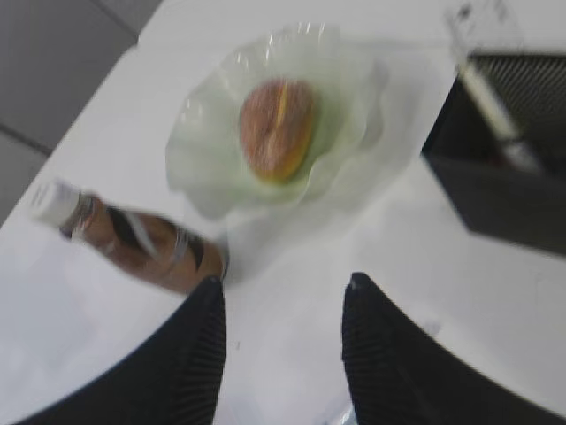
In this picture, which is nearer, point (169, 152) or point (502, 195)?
point (502, 195)

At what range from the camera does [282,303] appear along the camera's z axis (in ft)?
1.13

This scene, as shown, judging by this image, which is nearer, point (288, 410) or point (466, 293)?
point (466, 293)

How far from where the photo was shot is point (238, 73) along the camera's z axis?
0.47m

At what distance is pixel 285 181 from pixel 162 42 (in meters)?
0.43

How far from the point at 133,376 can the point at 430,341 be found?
0.05 m

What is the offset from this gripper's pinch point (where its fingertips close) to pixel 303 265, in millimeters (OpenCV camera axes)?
(17, 31, 230)

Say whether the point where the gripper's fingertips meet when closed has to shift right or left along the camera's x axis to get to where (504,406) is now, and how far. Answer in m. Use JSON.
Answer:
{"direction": "right", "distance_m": 0.033}

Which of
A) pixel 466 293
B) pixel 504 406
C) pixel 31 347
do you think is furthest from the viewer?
pixel 31 347

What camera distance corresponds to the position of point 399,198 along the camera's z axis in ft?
1.10

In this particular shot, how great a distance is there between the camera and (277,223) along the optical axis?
0.39 m

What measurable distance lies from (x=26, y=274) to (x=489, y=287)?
0.57m

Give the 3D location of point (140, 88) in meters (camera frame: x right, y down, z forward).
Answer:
(-0.219, -0.161, 0.661)

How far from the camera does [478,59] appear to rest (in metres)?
0.23

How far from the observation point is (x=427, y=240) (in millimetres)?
307

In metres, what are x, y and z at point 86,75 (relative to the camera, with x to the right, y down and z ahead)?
(-0.454, -0.274, 1.002)

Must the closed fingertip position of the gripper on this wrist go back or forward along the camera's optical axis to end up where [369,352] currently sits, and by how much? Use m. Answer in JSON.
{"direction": "back", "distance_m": 0.029}

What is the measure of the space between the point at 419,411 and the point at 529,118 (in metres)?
0.24

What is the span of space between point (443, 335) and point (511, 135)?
130 mm

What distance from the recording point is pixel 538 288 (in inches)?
10.14

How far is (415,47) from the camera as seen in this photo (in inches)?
15.97

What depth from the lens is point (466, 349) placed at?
0.859ft

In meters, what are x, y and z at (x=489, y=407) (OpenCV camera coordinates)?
(0.029, 0.030, 0.062)

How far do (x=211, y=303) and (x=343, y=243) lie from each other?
250 millimetres

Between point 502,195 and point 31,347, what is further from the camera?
point 31,347

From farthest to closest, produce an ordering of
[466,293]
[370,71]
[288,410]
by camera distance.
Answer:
[370,71], [288,410], [466,293]

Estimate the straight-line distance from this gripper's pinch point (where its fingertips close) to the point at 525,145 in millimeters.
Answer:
171
